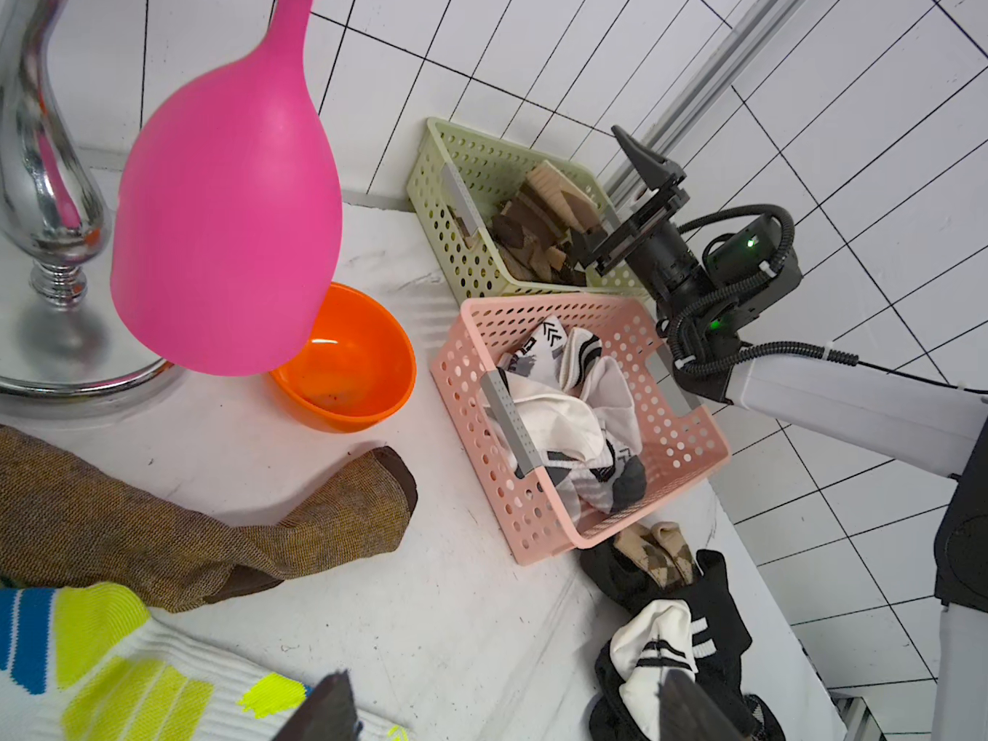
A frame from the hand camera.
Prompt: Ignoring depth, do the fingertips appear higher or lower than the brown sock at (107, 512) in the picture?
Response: lower

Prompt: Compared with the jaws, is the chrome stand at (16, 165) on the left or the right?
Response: left

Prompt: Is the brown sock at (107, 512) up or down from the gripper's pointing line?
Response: down

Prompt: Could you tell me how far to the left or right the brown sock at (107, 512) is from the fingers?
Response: left by 18.7 cm

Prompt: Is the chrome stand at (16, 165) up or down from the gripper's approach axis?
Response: up

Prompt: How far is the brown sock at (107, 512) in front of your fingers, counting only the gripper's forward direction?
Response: 13.1 cm

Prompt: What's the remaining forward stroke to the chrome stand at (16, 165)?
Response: 18.9 cm

